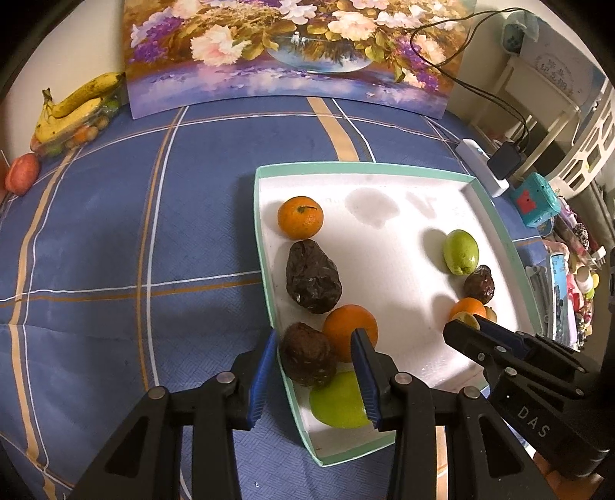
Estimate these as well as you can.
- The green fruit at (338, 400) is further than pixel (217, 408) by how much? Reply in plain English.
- 6.0 cm.
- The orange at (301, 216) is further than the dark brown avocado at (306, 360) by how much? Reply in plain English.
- 5.3 cm.
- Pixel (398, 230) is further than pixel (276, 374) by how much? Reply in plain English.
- 6.6 cm.
